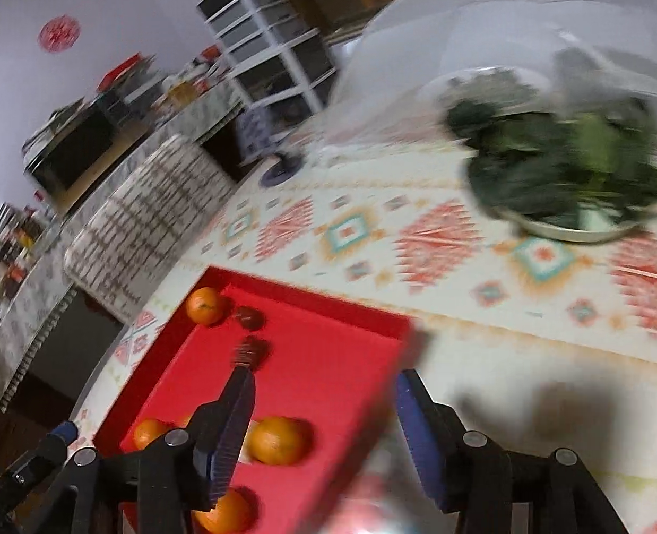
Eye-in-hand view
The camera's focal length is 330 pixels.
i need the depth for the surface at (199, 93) 51 inches.
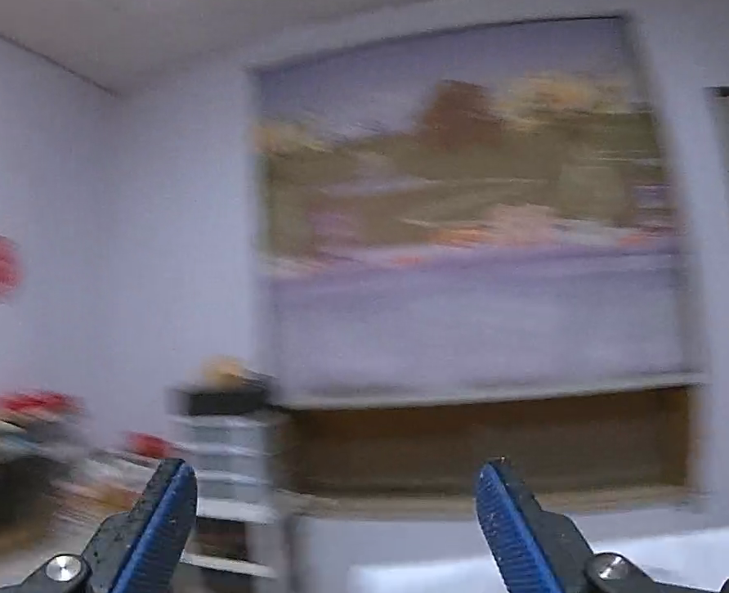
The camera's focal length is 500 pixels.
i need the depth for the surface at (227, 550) 60 inches.
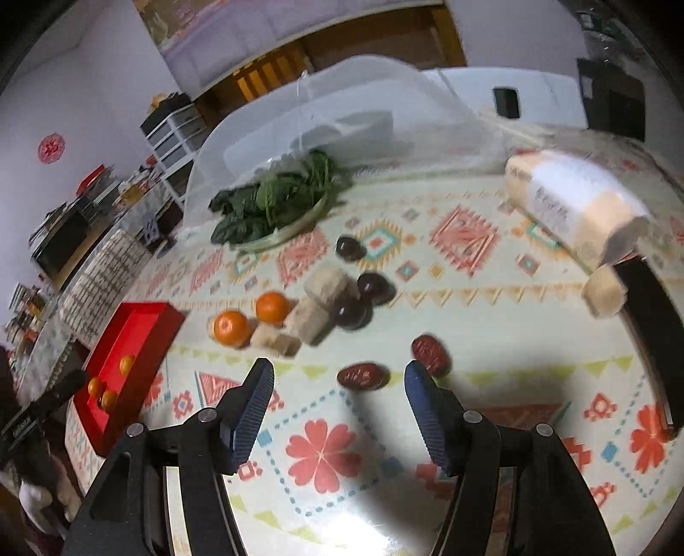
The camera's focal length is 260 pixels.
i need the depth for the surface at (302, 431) 7 inches.
